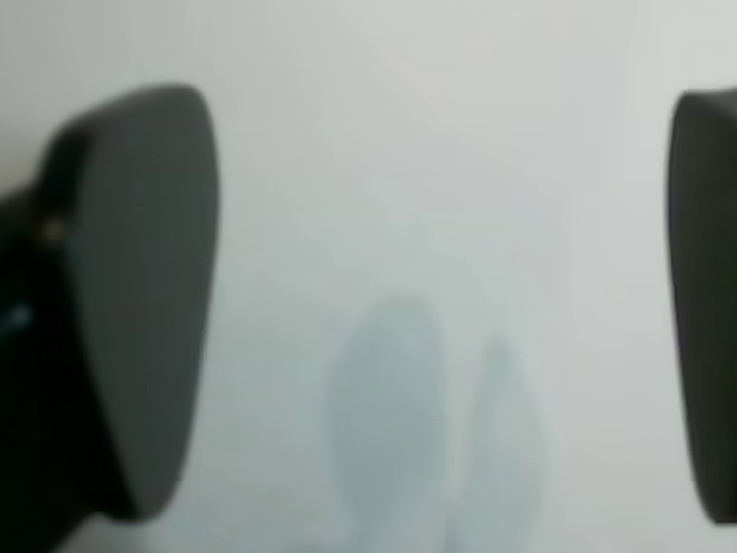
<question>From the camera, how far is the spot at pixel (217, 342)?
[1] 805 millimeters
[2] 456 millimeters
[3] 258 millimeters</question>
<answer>3</answer>
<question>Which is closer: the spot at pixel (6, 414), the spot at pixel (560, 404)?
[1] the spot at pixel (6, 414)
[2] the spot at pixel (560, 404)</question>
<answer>1</answer>
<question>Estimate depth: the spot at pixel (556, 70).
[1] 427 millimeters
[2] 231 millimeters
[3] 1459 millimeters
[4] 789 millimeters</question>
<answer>2</answer>
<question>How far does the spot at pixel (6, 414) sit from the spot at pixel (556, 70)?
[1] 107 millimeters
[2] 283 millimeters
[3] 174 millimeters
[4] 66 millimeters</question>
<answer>3</answer>
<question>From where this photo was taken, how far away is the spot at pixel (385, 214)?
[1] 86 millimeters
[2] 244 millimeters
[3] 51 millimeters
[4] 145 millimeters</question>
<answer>2</answer>
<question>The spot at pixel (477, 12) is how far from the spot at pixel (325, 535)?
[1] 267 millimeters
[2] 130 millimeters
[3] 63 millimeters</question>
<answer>2</answer>
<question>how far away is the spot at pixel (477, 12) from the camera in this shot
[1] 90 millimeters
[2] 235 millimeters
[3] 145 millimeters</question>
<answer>2</answer>
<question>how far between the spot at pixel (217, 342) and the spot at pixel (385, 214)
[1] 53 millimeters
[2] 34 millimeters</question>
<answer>1</answer>
